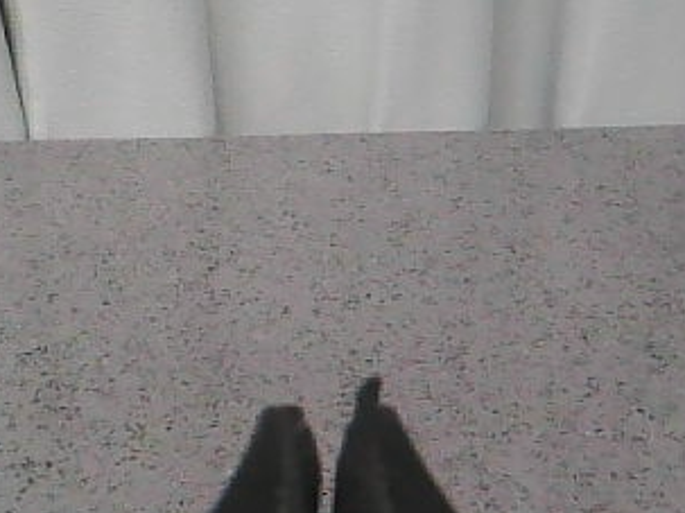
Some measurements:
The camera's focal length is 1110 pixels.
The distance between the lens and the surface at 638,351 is 49 centimetres.
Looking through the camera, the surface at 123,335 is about 49 centimetres away.
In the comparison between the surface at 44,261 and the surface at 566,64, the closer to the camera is the surface at 44,261.
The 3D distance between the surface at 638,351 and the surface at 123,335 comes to 22 centimetres.
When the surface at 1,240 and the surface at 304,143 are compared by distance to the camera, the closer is the surface at 1,240.
